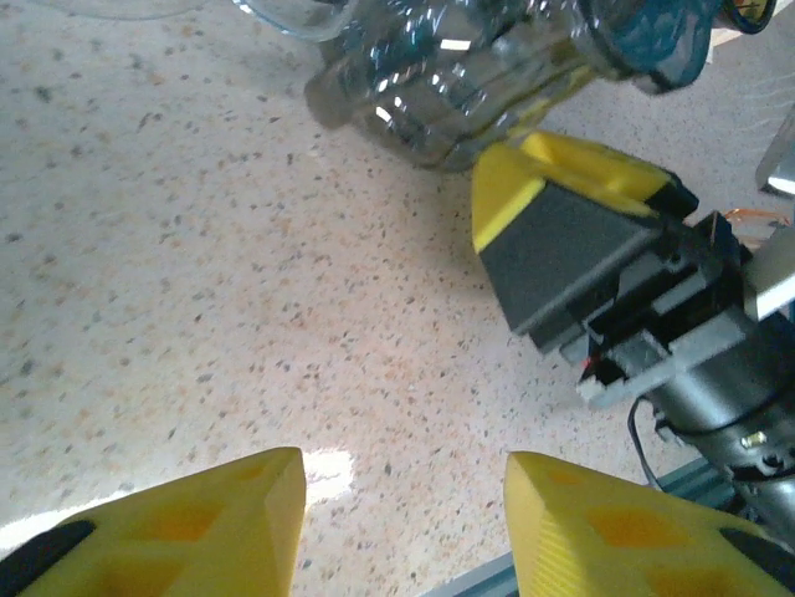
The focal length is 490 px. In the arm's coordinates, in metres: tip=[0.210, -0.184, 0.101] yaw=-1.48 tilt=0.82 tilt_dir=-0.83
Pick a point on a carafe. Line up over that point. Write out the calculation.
Carafe: at (460, 75)
Spot straight below the gripper: (230, 394)
Error right in the image ~ 0.058 m
Error up in the image ~ 0.106 m
Image right, in the arm's axes = (cos(yaw), sin(yaw)) = (cos(-1.48), sin(-1.48)) = (0.091, -0.996)
Image up, in the arm's axes = (-sin(yaw), cos(yaw)) = (0.996, 0.091)
Move = error right * image right + error up * image up = 0.058 * (0.091, -0.996) + 0.106 * (0.996, 0.091) = (0.111, -0.048) m
Goal = tip + move = (0.210, -0.184) + (0.111, -0.048) = (0.321, -0.232) m
Distance to move = sqrt(0.111**2 + (-0.048)**2) = 0.121 m
Lined up to begin with (within 0.02 m)? 0.121 >= 0.02, so no
